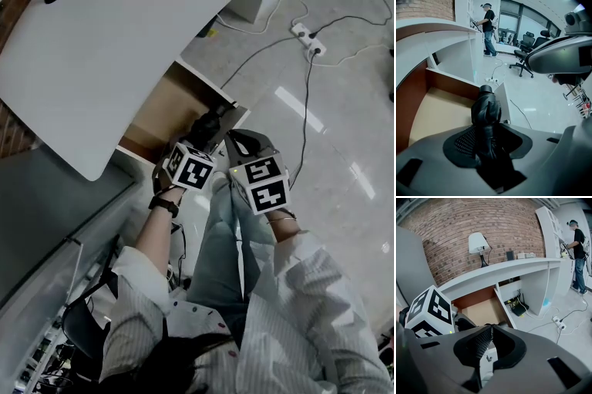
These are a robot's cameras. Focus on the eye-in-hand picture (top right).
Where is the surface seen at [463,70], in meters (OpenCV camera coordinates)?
(-0.380, -0.352, 0.642)

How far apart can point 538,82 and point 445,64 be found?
1919 millimetres

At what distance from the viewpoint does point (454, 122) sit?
0.17 meters

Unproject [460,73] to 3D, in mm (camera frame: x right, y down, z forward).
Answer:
(-438, -331, 665)

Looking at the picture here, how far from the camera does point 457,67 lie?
0.59 m

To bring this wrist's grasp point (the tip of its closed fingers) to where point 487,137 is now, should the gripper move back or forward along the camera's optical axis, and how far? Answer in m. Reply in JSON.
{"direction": "back", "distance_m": 0.023}

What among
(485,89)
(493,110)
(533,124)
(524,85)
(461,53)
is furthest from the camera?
(524,85)

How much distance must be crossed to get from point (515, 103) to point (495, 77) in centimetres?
61.8

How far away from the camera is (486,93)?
13.5 centimetres

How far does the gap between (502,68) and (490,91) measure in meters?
1.43

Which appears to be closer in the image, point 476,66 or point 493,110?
point 493,110

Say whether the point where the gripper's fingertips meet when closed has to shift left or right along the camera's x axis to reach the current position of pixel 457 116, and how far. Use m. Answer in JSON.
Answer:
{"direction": "left", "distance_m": 0.131}

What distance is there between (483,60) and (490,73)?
760 millimetres

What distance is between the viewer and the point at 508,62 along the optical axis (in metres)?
1.68

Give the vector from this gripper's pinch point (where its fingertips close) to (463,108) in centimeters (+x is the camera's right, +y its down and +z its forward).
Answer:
(-12.0, -0.5, 11.2)

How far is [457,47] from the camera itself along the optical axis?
40.6 centimetres

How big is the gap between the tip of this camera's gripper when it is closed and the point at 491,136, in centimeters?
2.7

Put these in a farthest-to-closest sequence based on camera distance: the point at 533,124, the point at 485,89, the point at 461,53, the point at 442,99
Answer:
the point at 533,124, the point at 461,53, the point at 442,99, the point at 485,89

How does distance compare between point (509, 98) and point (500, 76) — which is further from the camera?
point (500, 76)

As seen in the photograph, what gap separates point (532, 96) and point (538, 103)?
15.6 cm

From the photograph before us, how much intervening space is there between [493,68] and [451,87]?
1.29m

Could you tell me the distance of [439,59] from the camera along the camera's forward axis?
431mm

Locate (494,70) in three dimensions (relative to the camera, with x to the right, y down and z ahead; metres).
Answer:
(0.024, -0.638, 1.260)

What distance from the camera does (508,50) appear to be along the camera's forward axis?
2226 millimetres

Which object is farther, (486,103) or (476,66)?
(476,66)

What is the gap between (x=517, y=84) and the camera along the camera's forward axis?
1089 mm

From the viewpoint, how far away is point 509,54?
2.31m
